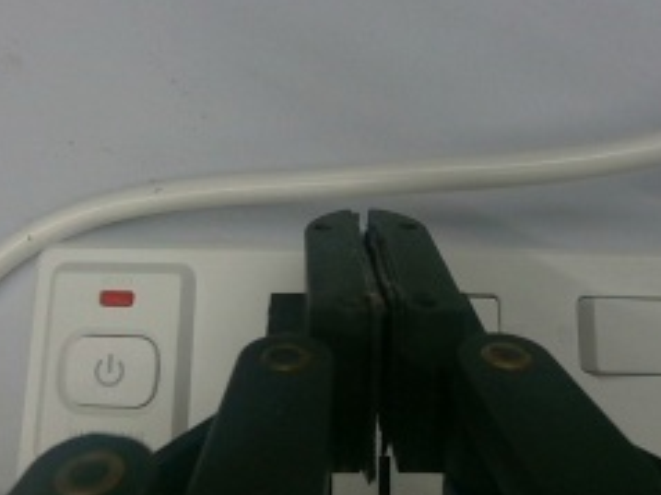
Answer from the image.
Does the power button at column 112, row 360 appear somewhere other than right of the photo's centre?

yes

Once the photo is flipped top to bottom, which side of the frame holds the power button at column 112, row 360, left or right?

left

